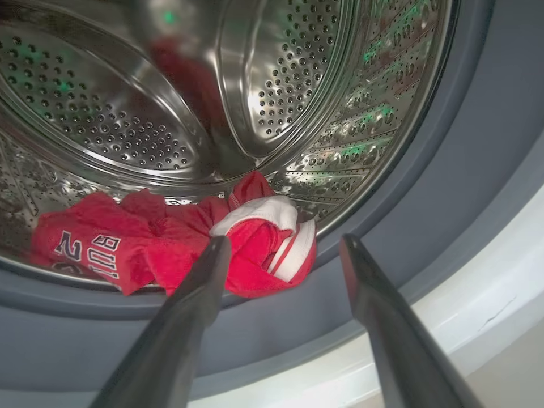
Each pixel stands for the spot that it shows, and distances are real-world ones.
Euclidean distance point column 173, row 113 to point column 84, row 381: 31.4 centimeters
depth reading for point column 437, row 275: 12.6 centimeters
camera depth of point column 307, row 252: 18.8 centimeters
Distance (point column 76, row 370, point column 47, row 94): 32.5 centimeters
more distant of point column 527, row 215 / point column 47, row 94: Point column 47, row 94
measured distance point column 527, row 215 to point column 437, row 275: 5.2 centimeters
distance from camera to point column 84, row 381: 15.7 centimeters
